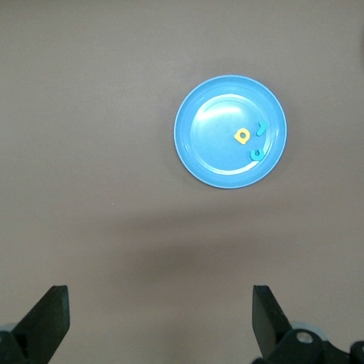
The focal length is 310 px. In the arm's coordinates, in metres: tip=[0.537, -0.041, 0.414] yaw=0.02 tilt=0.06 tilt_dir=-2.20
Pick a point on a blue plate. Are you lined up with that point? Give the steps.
Blue plate: pixel (211, 150)
Where the gripper would land: (184, 176)
Offset right in the image ≈ 0.049 m
Offset up in the image ≈ 0.048 m
Image right, in the arm's axes = (cos(yaw), sin(yaw)) = (cos(0.02), sin(0.02)) = (1.000, 0.020)
Image up, in the arm's axes = (-sin(yaw), cos(yaw)) = (-0.020, 1.000)
Move = offset right * image right + offset up * image up = 0.049 * (1.000, 0.020) + 0.048 * (-0.020, 1.000) = (0.048, 0.049) m
New position = tip + move = (0.537, -0.041) + (0.048, 0.049) = (0.585, 0.008) m
Distance to move = sqrt(0.048^2 + 0.049^2) = 0.069 m
Lined up (within 0.02 m)? 0.069 >= 0.02, so no
